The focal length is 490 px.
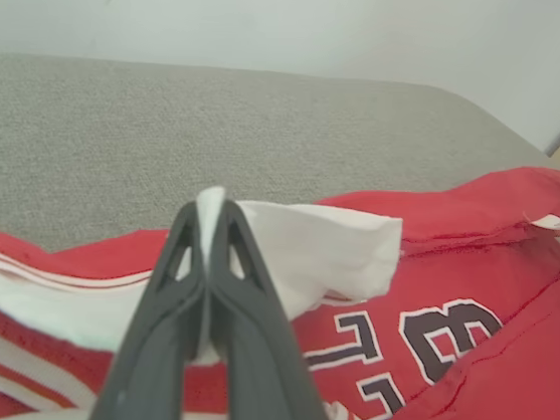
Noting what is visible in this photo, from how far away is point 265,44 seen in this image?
2.159 feet

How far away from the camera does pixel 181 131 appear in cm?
33.2

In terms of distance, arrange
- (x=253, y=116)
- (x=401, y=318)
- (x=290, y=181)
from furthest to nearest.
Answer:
(x=253, y=116) → (x=290, y=181) → (x=401, y=318)

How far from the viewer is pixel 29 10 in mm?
459

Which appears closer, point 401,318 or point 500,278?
point 401,318

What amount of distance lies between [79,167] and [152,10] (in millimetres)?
346

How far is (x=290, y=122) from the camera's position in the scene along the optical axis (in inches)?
16.57

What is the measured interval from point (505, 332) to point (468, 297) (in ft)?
0.085

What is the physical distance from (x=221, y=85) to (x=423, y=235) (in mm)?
212

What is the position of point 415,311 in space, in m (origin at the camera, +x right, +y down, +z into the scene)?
(0.068, 0.053, 0.267)

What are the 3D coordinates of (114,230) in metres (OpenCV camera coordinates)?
(-0.081, 0.010, 0.232)

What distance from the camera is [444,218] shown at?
34.4 cm

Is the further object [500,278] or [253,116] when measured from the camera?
[253,116]

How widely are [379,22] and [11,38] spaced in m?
0.515

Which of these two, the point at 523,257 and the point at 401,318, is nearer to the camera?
the point at 401,318

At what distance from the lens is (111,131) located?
11.66 inches

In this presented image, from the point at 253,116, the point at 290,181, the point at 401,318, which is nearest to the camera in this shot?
the point at 401,318

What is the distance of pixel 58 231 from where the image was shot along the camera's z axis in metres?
0.216

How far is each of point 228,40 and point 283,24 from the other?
0.080 metres

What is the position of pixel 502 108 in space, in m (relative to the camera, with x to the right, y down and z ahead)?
(0.457, -0.213, 1.100)

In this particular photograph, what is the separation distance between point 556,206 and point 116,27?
1.480 feet

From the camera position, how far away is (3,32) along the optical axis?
1.501 ft

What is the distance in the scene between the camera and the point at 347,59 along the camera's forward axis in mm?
762
